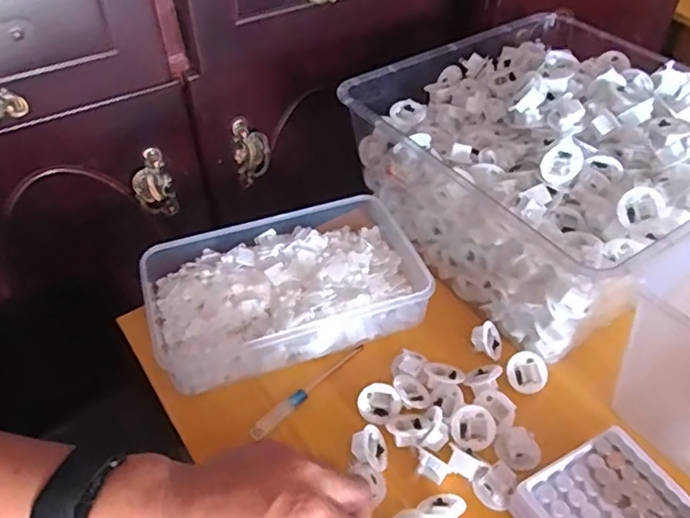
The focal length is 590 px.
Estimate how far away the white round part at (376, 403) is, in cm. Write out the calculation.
Edge pixels: (356, 405), (402, 405)
Physical span across the line of sight: about 3.6 cm
Apparent span = 402 - 356 = 46 px
Distance from the camera = focal length * physical span / apparent span = 590 * 3.6 / 46 = 46.2 cm
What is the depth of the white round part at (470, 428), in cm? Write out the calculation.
Edge pixels: (473, 404), (473, 452)
Physical span across the line of sight: about 3.7 cm
Apparent span = 452 - 404 = 48 px
Distance from the camera = focal length * physical span / apparent span = 590 * 3.7 / 48 = 45.5 cm
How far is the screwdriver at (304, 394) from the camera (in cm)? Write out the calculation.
Edge pixels: (254, 439), (359, 345)
Physical span across the line of sight: about 11.9 cm
Apparent span = sqrt((359 - 254)^2 + (439 - 345)^2) = 141 px
Distance from the camera = focal length * physical span / apparent span = 590 * 11.9 / 141 = 49.8 cm
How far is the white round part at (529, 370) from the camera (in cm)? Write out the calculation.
Edge pixels: (527, 350), (527, 394)
Physical span across the line of sight: about 3.6 cm
Apparent span = 394 - 350 = 44 px
Distance from the camera = focal length * physical span / apparent span = 590 * 3.6 / 44 = 48.3 cm
